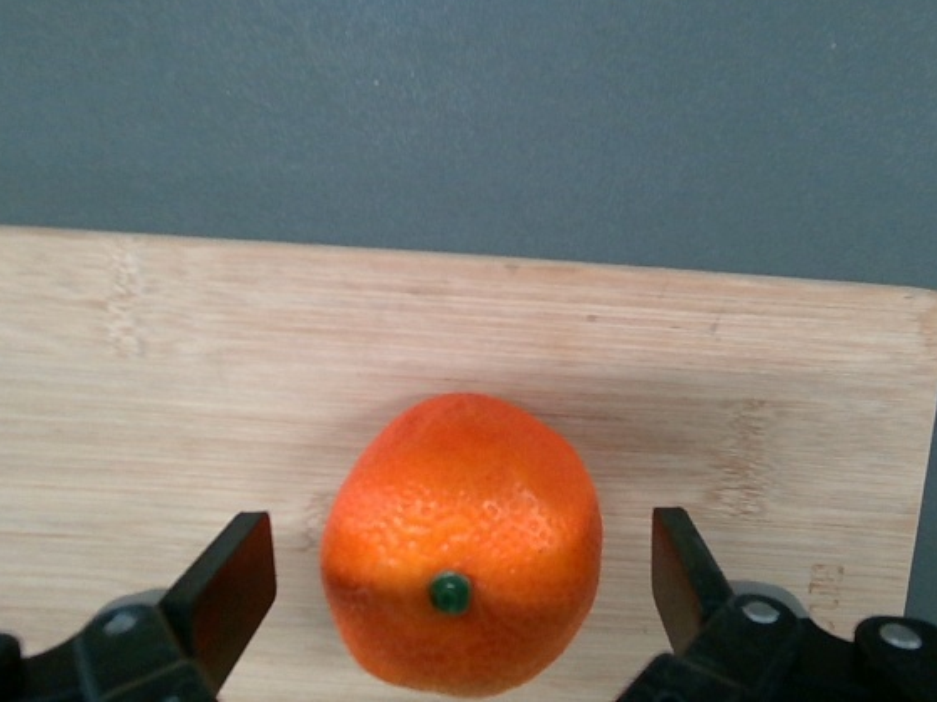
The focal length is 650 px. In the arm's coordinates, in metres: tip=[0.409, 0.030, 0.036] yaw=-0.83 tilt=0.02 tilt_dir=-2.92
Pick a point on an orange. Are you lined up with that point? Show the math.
Orange: at (461, 550)
Going straight down, the gripper lands at: (465, 552)
Error right in the picture ≈ 0.002 m
Error up in the picture ≈ 0.014 m
Picture right, in the arm's axes = (cos(yaw), sin(yaw)) = (cos(-0.83), sin(-0.83)) = (0.675, -0.738)
Picture up, in the arm's axes = (-sin(yaw), cos(yaw)) = (0.738, 0.675)
Move = error right × picture right + error up × picture up = 0.002 × (0.675, -0.738) + 0.014 × (0.738, 0.675) = (0.012, 0.008) m
Goal = tip + move = (0.409, 0.030) + (0.012, 0.008) = (0.421, 0.038) m
Distance to move = √(0.012² + 0.008²) = 0.014 m
Lined up (within 0.02 m)? 0.014 < 0.02, so yes
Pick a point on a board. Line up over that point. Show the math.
Board: at (163, 384)
Going straight down, the gripper lands at: (465, 552)
Error right in the picture ≈ -0.090 m
Error up in the picture ≈ 0.038 m
Picture right, in the arm's axes = (cos(yaw), sin(yaw)) = (cos(-0.83), sin(-0.83)) = (0.675, -0.738)
Picture up, in the arm's axes = (-sin(yaw), cos(yaw)) = (0.738, 0.675)
Move = error right × picture right + error up × picture up = -0.090 × (0.675, -0.738) + 0.038 × (0.738, 0.675) = (-0.033, 0.092) m
Goal = tip + move = (0.409, 0.030) + (-0.033, 0.092) = (0.376, 0.122) m
Distance to move = √((-0.033)² + 0.092²) = 0.098 m
Lined up already (within 0.02 m)? 0.098 ≥ 0.02, so no
